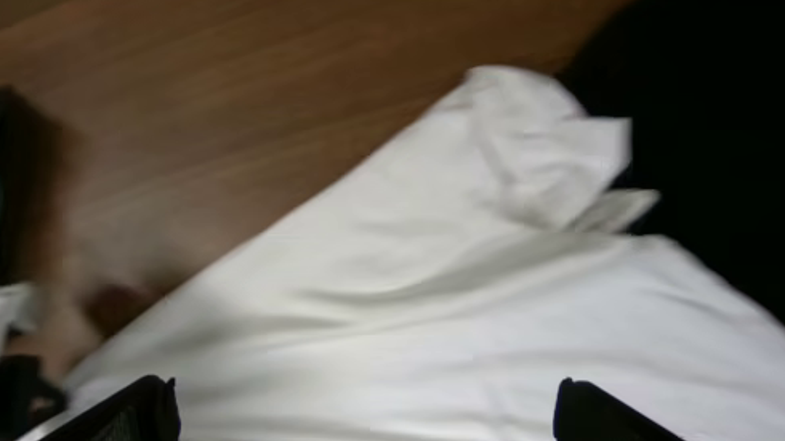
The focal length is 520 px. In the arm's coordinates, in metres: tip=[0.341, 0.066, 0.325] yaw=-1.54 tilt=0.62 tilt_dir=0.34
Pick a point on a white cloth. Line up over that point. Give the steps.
White cloth: at (372, 347)
Where the gripper would land: (456, 321)
Offset right in the image ≈ -0.070 m
Offset up in the image ≈ -0.022 m
Image right, in the arm's axes = (cos(yaw), sin(yaw)) = (cos(-1.54), sin(-1.54)) = (0.031, -1.000)
Image up, in the arm's axes = (-sin(yaw), cos(yaw)) = (1.000, 0.031)
Move = offset right × image right + offset up × image up = -0.070 × (0.031, -1.000) + (-0.022) × (1.000, 0.031) = (-0.024, 0.069) m
Target = tip + move = (0.341, 0.066) + (-0.024, 0.069) = (0.317, 0.135) m
Distance to move = √((-0.024)² + 0.069²) = 0.073 m
Lined up before moving (within 0.02 m)? 0.073 ≥ 0.02, so no
